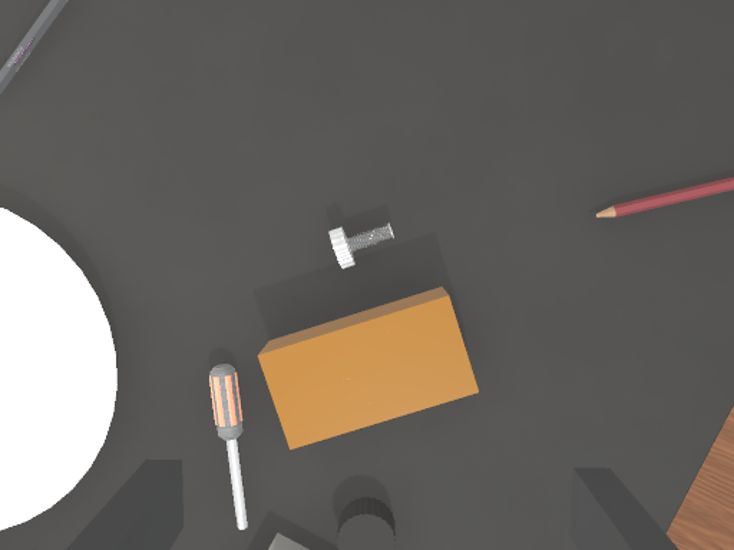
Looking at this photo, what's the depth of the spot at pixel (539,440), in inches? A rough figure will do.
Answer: Approximately 16 in.
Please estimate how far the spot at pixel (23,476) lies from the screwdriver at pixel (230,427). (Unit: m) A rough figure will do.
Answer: Best guess: 0.14 m.
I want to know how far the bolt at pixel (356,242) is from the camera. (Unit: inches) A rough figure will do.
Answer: Looks like 15 in.
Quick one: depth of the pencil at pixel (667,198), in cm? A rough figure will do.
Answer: 38 cm or so.
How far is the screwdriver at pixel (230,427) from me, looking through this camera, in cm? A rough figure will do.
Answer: The screwdriver at pixel (230,427) sits about 39 cm away.
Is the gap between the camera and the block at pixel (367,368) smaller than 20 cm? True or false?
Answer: False.
